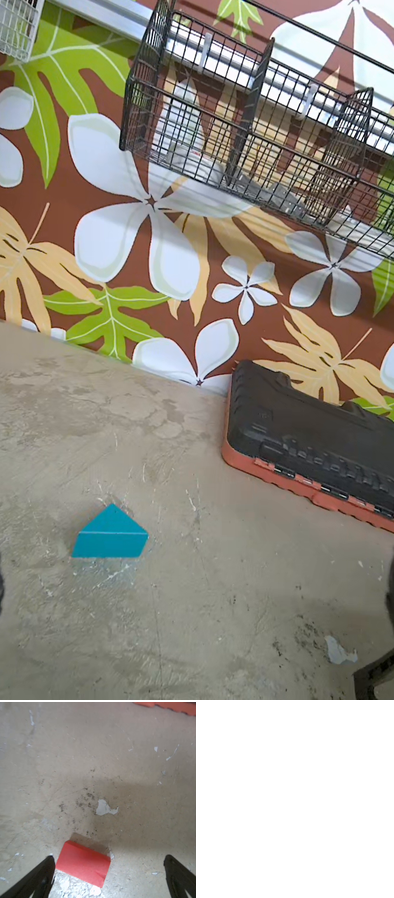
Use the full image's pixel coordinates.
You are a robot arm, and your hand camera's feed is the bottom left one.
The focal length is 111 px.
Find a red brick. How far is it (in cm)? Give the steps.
Location: (82, 863)
Opposite edges: (60, 853), (107, 873)
Apparent span = sqrt((107 - 60)**2 + (873 - 853)**2) = 51 px
Actual span ~ 5.9 cm
Distance = focal length * actual span / apparent span = 111 * 5.9 / 51 = 12.8 cm
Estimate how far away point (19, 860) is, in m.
0.145
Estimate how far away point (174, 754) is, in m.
0.161
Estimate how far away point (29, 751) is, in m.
0.165
